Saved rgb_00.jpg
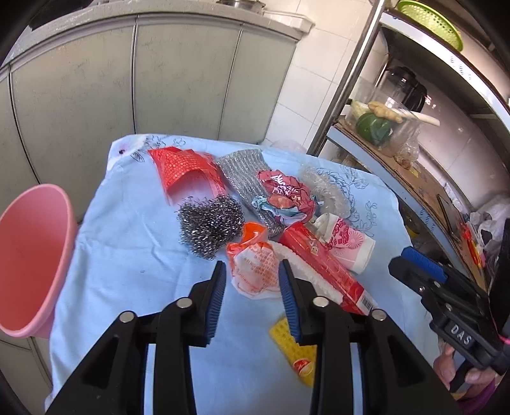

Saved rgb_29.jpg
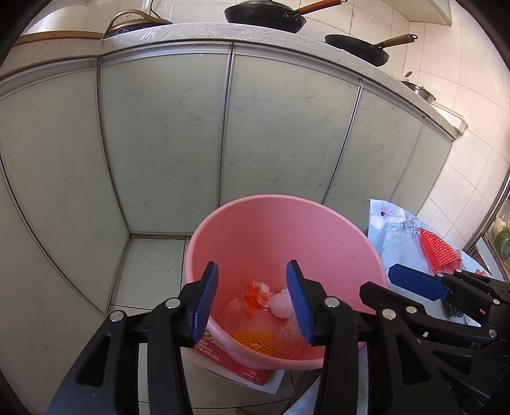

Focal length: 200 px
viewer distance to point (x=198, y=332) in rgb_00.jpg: 7 centimetres
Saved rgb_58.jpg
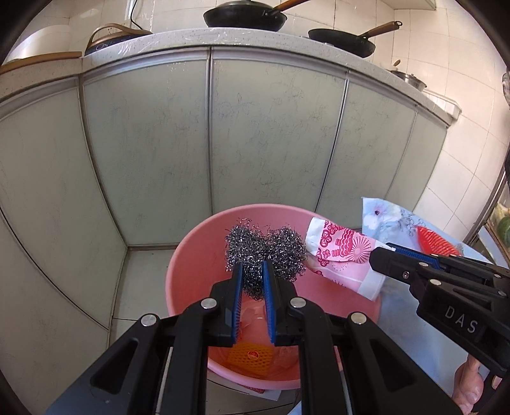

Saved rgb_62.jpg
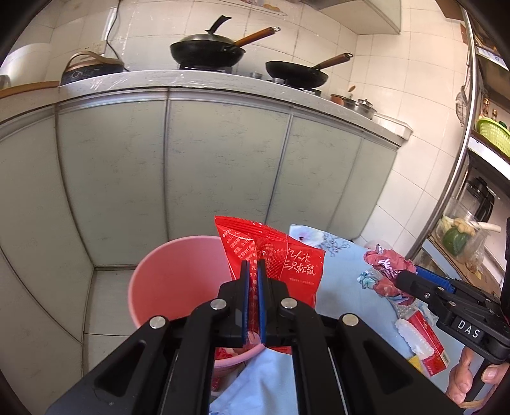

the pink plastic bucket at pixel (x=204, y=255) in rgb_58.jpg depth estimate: 24 centimetres
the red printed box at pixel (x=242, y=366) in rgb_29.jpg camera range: 28 centimetres
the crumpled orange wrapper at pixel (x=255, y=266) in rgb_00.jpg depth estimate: 15 centimetres
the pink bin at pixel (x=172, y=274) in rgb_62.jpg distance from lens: 33 centimetres
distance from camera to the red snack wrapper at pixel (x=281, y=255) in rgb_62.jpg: 14 centimetres
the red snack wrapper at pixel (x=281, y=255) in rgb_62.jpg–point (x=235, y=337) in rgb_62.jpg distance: 8 centimetres
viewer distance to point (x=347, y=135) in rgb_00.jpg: 45 centimetres
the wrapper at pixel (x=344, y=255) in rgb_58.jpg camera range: 15 centimetres
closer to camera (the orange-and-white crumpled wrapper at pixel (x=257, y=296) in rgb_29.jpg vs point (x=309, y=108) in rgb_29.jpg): The orange-and-white crumpled wrapper at pixel (x=257, y=296) in rgb_29.jpg
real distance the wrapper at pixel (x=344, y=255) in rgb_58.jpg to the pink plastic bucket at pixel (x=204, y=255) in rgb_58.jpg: 17 centimetres
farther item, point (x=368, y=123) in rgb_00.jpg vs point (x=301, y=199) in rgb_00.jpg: Point (x=368, y=123) in rgb_00.jpg
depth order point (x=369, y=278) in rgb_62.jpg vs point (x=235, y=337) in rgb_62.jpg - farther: Point (x=369, y=278) in rgb_62.jpg
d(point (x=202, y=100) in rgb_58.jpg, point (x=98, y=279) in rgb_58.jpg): 61 centimetres
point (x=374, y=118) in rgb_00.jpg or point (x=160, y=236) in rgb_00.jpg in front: Point (x=160, y=236) in rgb_00.jpg
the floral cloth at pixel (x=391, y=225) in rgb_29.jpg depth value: 27 centimetres
